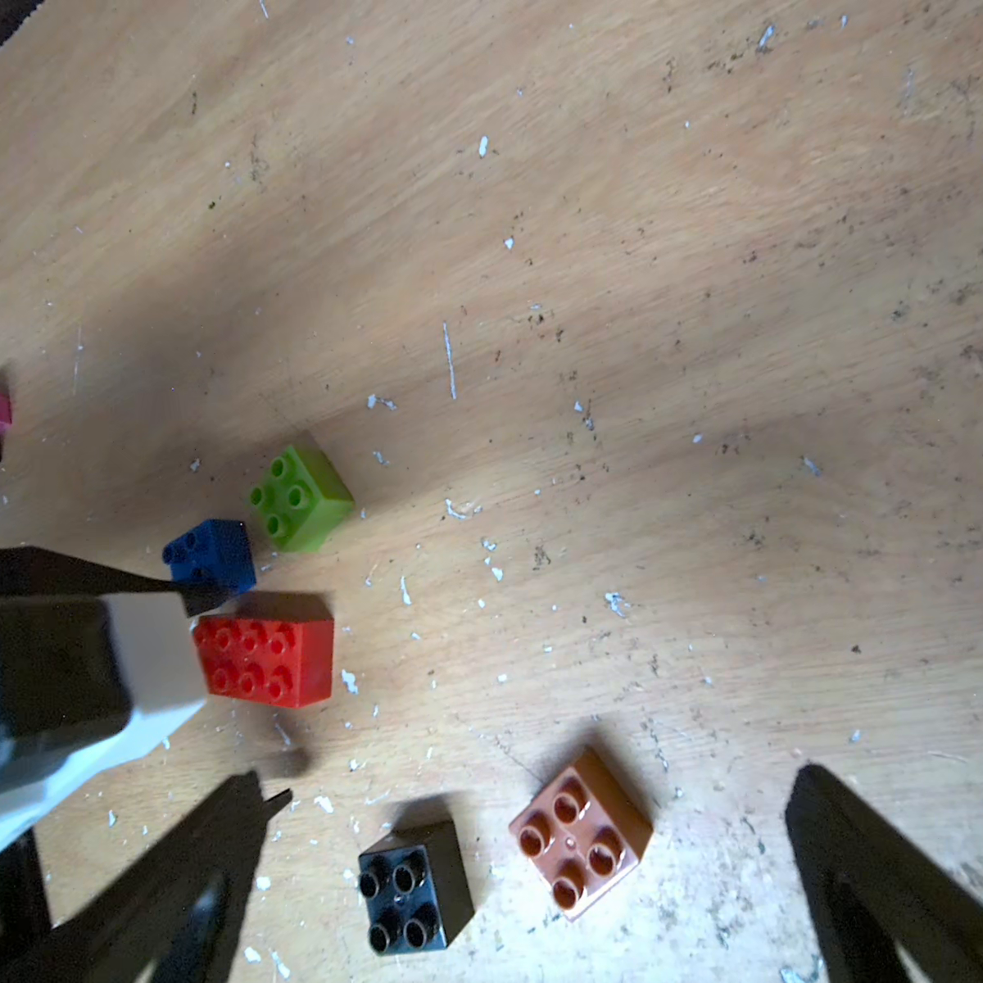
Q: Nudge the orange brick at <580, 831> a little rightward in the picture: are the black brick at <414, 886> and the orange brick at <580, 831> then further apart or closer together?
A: further apart
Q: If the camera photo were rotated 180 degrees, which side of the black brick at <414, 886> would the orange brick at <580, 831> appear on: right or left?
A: left
